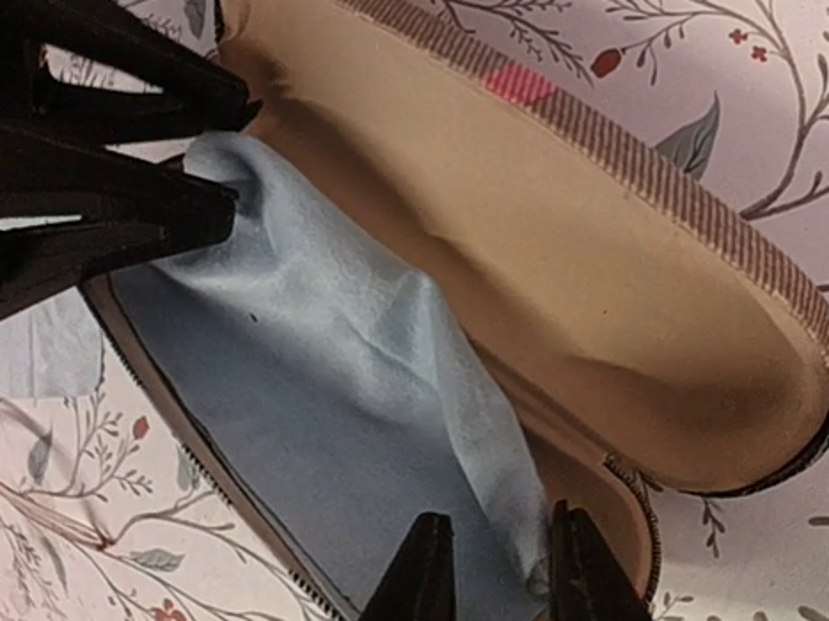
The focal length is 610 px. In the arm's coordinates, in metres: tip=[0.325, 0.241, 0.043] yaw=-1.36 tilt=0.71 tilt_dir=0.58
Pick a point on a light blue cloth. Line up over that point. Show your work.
Light blue cloth: pixel (318, 357)
Spot straight below the gripper: (507, 528)
Gap right in the picture ≈ -0.042 m
Gap up in the picture ≈ 0.032 m
Picture right, in the arm's axes = (cos(yaw), sin(yaw)) = (cos(-1.36), sin(-1.36)) = (0.209, -0.978)
Picture up, in the arm's axes = (-sin(yaw), cos(yaw)) = (0.978, 0.209)
Move = gap right × picture right + gap up × picture up = -0.042 × (0.209, -0.978) + 0.032 × (0.978, 0.209) = (0.023, 0.048) m
New position = tip + move = (0.325, 0.241) + (0.023, 0.048) = (0.348, 0.289) m
Length of the move = √(0.023² + 0.048²) = 0.053 m
Lined up already (within 0.02 m)? 0.053 ≥ 0.02, so no
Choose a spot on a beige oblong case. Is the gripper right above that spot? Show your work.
Beige oblong case: pixel (661, 352)
Spot straight below the gripper: (507, 528)
Gap right in the picture ≈ 0.027 m
Gap up in the picture ≈ 0.031 m
Picture right, in the arm's axes = (cos(yaw), sin(yaw)) = (cos(-1.36), sin(-1.36)) = (0.209, -0.978)
Picture up, in the arm's axes = (-sin(yaw), cos(yaw)) = (0.978, 0.209)
Move = gap right × picture right + gap up × picture up = 0.027 × (0.209, -0.978) + 0.031 × (0.978, 0.209) = (0.036, -0.020) m
New position = tip + move = (0.325, 0.241) + (0.036, -0.020) = (0.361, 0.221) m
Length of the move = √(0.036² + (-0.020)²) = 0.041 m
Lined up (within 0.02 m)? 0.041 ≥ 0.02, so no
